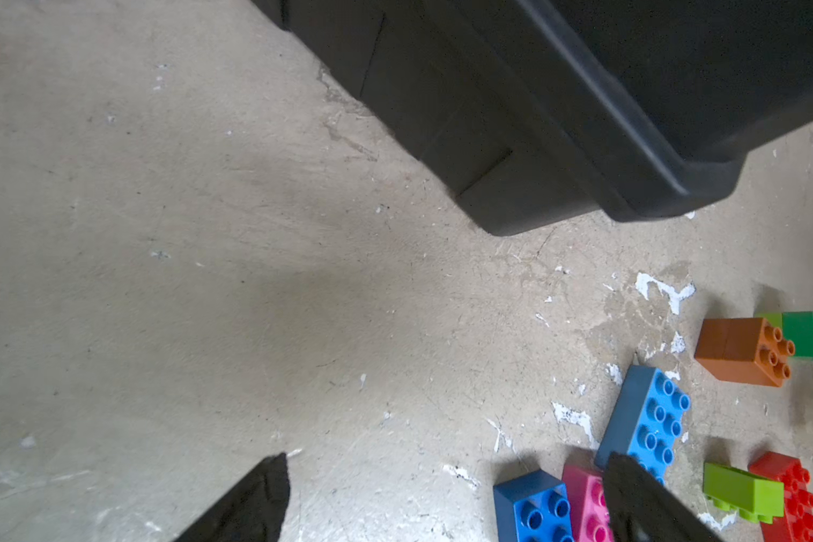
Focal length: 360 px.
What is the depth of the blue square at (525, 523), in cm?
17.3
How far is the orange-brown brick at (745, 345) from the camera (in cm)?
23.6
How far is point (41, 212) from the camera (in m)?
0.130
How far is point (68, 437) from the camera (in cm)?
12.5
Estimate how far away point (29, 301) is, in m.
0.126
